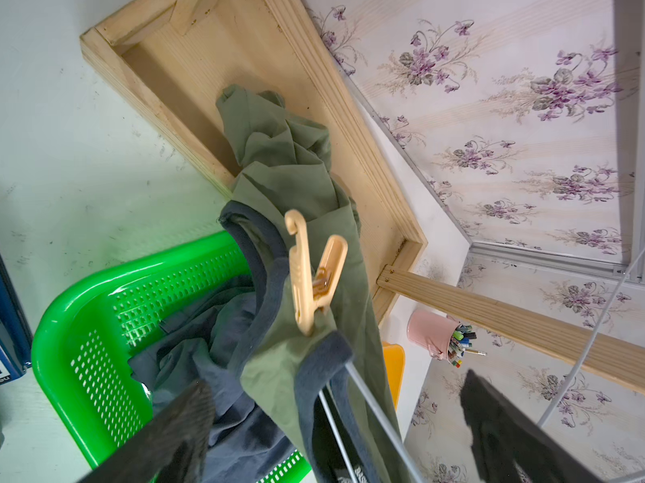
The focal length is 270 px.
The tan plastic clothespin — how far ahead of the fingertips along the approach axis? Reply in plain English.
Looks like 0.063m.
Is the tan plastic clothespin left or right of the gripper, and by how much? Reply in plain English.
0.015m left, more or less.
